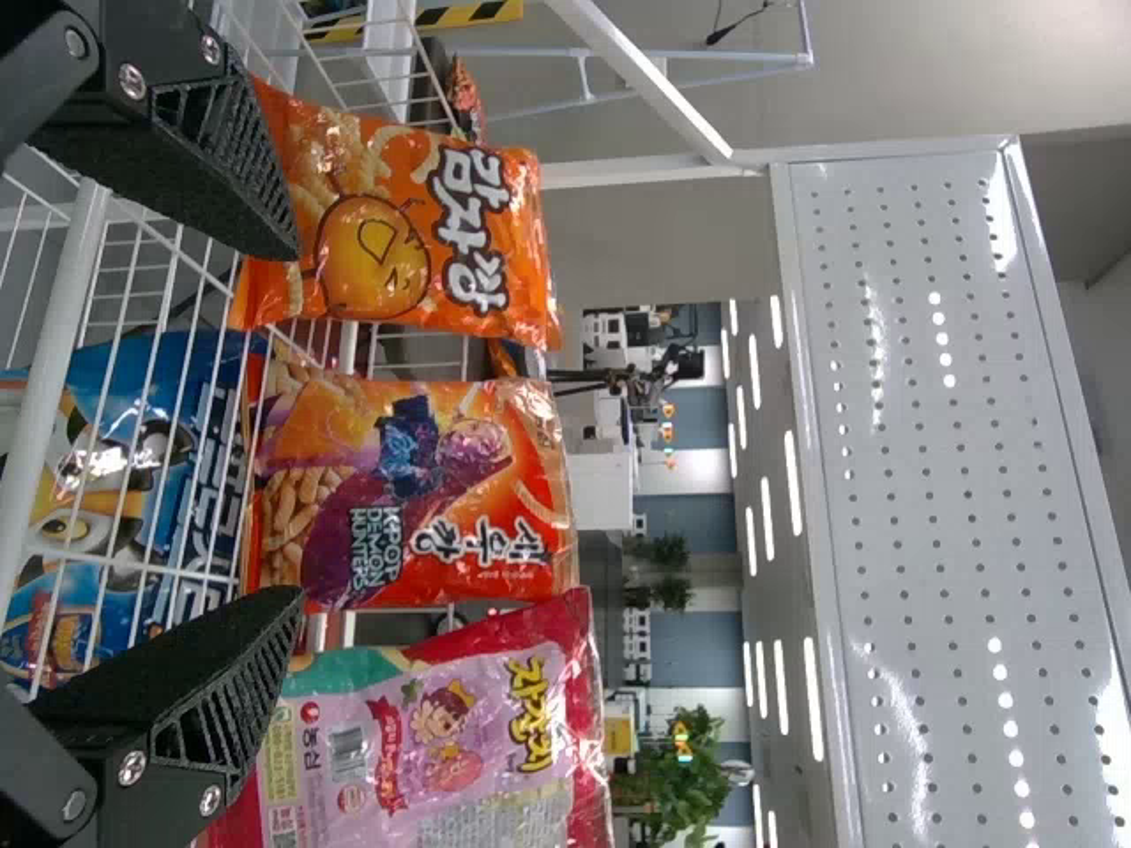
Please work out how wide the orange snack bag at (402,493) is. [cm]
14.2 cm
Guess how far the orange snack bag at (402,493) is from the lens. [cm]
43.4 cm
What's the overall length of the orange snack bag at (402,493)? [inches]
8.0 in
